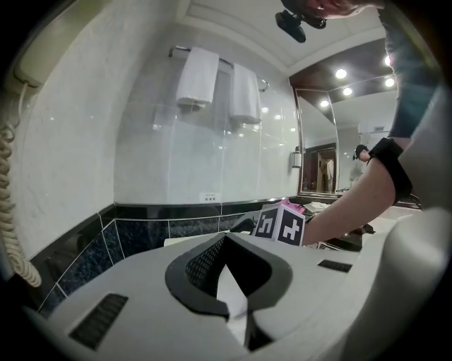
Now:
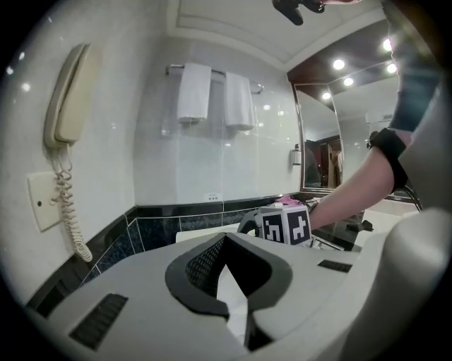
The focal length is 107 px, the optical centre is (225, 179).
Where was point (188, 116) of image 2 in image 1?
[191, 98]
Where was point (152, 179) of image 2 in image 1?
[138, 171]
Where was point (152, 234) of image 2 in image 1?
[133, 240]
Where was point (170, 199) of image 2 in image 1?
[159, 198]
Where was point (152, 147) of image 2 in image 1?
[142, 131]
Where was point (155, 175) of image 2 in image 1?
[141, 166]
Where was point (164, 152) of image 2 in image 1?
[155, 139]
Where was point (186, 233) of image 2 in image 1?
[177, 239]
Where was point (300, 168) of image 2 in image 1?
[299, 172]
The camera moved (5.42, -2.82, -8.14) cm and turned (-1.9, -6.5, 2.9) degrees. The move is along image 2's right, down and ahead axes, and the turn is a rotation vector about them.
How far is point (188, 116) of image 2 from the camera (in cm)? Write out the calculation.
Same point in image 1: (191, 98)
Lens distortion: too large to triangulate
Depth by eye ≈ 39.8 cm
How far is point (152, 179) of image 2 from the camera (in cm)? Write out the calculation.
Same point in image 1: (138, 171)
Lens distortion: too large to triangulate
Depth by eye ≈ 45.5 cm
